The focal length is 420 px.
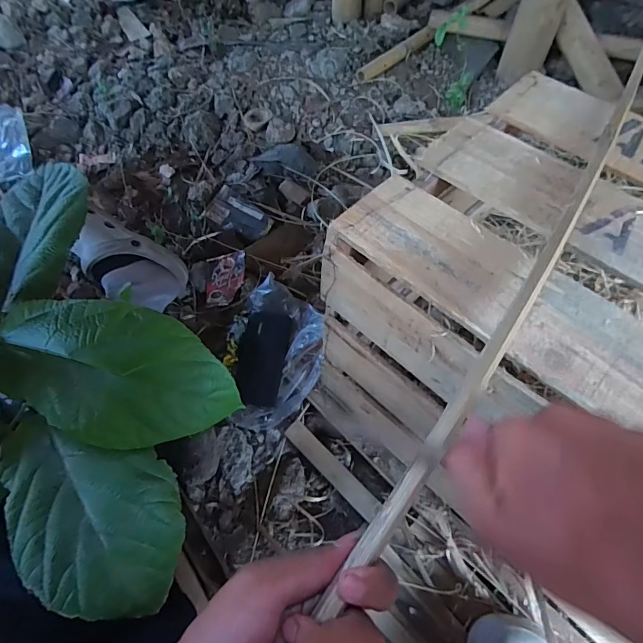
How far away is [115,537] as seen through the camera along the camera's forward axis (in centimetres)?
35.2

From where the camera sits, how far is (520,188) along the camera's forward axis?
1.330ft

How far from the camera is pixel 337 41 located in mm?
1093

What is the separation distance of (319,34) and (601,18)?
788 millimetres

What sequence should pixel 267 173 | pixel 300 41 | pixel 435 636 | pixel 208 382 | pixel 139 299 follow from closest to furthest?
pixel 208 382
pixel 435 636
pixel 139 299
pixel 267 173
pixel 300 41

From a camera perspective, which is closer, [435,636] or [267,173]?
[435,636]

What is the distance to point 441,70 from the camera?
1079mm

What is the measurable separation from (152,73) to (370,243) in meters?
0.962

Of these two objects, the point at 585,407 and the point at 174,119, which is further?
the point at 174,119

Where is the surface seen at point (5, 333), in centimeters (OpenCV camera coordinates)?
(-25.8, 1.0, 32.5)

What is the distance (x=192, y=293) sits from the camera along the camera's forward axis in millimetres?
792

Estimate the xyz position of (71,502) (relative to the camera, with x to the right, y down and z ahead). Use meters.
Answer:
(-0.213, 0.152, 0.345)

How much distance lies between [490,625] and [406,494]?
1.308 feet

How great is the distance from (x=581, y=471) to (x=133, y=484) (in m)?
0.328

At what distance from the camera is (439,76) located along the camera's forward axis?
3.527ft

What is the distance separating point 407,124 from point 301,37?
407mm

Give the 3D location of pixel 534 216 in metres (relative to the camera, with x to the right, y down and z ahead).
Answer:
(0.187, -0.094, 0.387)

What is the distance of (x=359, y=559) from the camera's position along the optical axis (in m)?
0.227

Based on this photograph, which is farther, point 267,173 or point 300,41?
point 300,41

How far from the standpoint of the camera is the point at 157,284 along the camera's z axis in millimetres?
719

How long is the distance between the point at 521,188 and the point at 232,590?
1.300 ft

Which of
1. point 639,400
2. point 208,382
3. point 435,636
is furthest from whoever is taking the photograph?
point 435,636

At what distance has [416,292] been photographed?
0.356m
